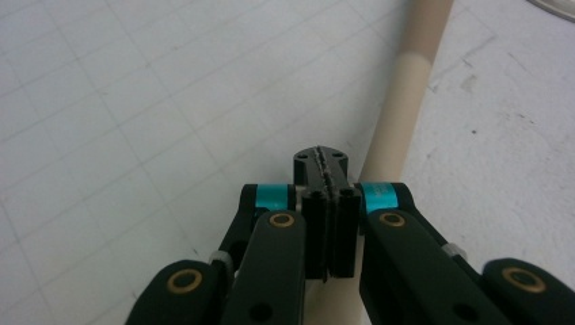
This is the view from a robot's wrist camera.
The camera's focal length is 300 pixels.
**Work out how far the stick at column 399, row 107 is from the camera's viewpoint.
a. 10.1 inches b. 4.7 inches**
b. 4.7 inches

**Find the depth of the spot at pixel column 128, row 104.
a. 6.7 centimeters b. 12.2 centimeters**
b. 12.2 centimeters

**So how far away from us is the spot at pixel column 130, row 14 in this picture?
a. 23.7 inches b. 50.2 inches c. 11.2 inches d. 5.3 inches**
d. 5.3 inches

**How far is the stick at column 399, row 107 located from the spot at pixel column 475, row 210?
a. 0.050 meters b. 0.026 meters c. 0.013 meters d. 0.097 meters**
a. 0.050 meters

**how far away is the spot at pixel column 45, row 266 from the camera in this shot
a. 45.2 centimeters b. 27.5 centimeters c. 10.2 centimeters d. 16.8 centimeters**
c. 10.2 centimeters

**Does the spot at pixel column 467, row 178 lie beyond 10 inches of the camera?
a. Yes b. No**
b. No

